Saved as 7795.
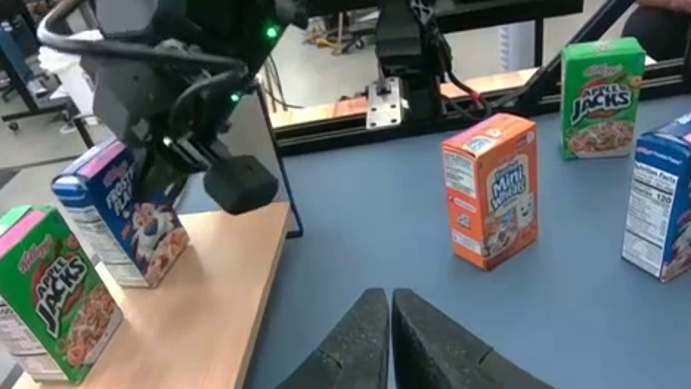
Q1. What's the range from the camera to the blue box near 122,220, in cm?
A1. about 42 cm

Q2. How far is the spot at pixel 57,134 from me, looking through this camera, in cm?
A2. about 353 cm

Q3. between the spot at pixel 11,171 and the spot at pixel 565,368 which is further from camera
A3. the spot at pixel 11,171

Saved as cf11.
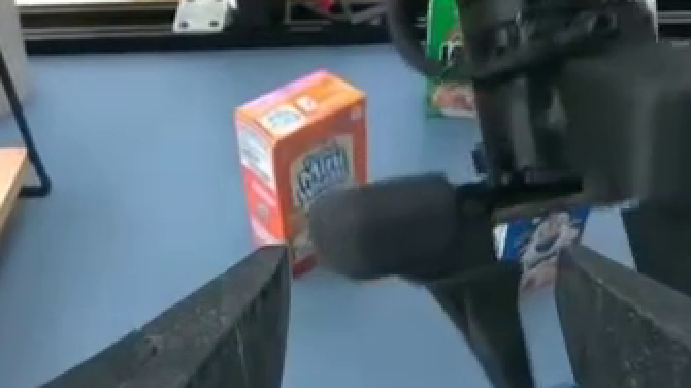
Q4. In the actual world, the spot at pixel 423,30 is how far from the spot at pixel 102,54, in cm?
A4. about 32 cm

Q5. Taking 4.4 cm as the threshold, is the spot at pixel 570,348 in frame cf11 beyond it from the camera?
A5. yes

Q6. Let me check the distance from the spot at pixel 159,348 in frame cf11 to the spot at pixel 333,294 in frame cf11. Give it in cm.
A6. about 38 cm

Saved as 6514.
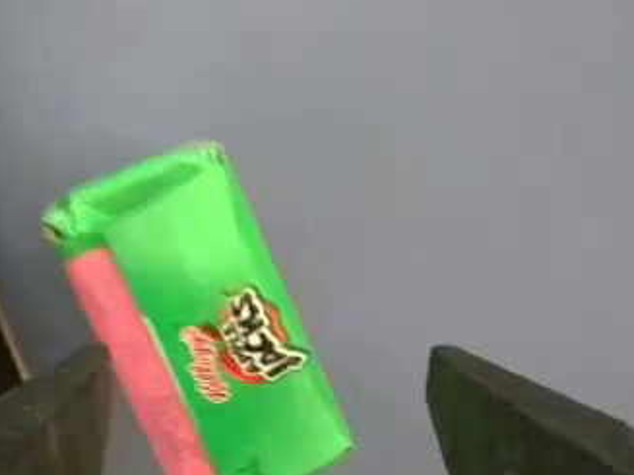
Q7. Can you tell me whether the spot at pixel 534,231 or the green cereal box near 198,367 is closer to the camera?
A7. the green cereal box near 198,367

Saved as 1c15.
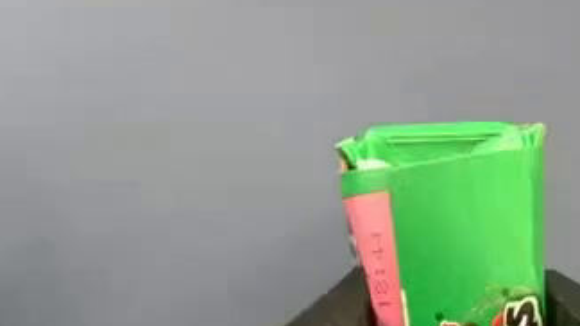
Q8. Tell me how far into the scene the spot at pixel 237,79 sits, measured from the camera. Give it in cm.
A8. about 28 cm

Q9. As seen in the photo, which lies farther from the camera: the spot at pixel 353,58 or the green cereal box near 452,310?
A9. the spot at pixel 353,58

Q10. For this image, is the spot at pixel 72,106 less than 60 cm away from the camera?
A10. yes

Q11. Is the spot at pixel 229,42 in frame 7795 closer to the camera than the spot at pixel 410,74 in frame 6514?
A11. no

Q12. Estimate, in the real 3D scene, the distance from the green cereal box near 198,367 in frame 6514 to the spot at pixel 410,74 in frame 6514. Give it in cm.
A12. about 17 cm

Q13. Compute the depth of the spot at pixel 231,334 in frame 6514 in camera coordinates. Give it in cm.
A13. about 14 cm

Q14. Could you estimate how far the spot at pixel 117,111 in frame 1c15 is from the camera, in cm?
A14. about 27 cm

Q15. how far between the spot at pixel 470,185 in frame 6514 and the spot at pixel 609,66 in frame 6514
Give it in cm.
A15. about 8 cm

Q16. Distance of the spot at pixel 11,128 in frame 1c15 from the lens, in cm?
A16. about 27 cm

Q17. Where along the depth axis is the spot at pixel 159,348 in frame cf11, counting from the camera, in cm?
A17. about 7 cm

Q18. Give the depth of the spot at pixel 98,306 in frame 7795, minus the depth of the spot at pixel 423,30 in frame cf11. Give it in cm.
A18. -28 cm

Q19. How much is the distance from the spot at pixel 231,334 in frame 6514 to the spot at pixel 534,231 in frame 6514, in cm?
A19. about 19 cm

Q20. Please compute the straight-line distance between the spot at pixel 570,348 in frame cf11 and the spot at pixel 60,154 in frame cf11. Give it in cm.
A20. about 53 cm

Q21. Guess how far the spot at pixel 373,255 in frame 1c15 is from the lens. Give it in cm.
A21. about 9 cm

